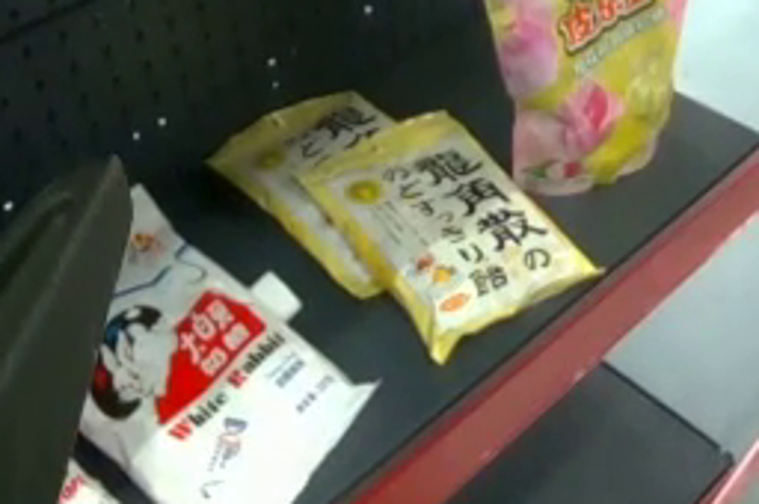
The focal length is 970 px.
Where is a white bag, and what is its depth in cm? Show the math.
Pixel: (223, 404)
Opposite edges: (117, 460), (254, 300)
Size in the image = sqrt((254 - 117)^2 + (460 - 300)^2) = 211 px
Actual size: about 11.6 cm
Distance = focal length * actual size / size in the image = 970 * 11.6 / 211 = 53.3 cm
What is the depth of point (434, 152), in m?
0.690
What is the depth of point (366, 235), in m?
0.631
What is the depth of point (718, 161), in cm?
69.8
